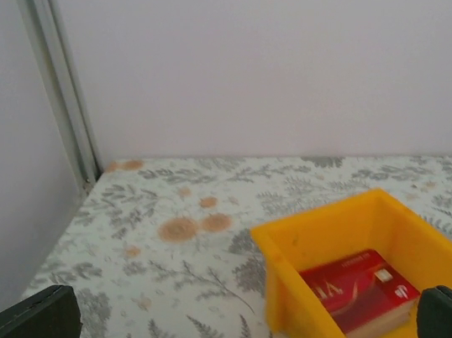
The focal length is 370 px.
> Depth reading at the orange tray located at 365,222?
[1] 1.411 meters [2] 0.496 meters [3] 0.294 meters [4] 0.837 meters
[3]
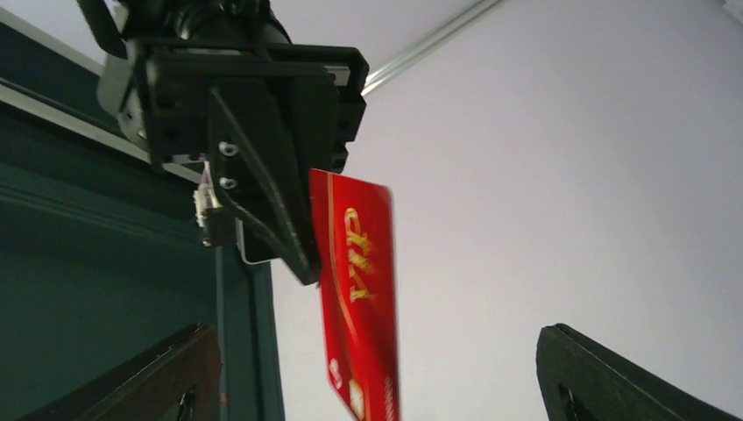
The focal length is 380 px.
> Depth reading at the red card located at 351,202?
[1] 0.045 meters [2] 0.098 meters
[2]
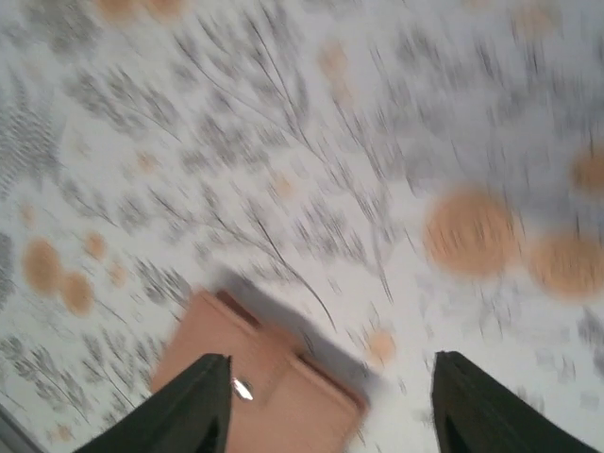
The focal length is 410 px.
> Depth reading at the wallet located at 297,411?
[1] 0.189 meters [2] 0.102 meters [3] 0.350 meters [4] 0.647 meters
[1]
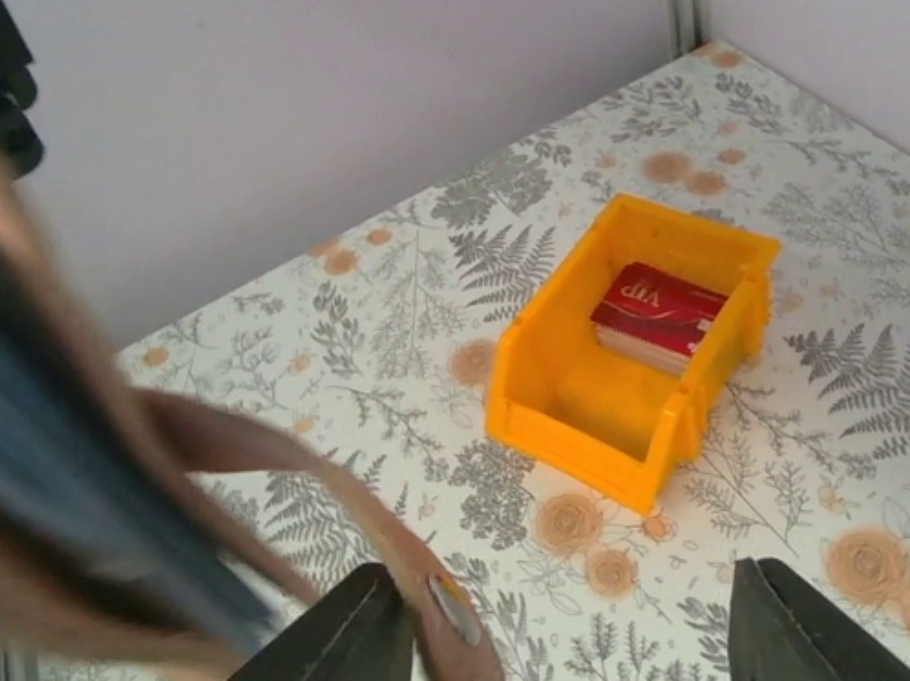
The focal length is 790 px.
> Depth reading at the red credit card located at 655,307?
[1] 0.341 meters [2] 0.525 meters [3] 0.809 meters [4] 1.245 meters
[2]
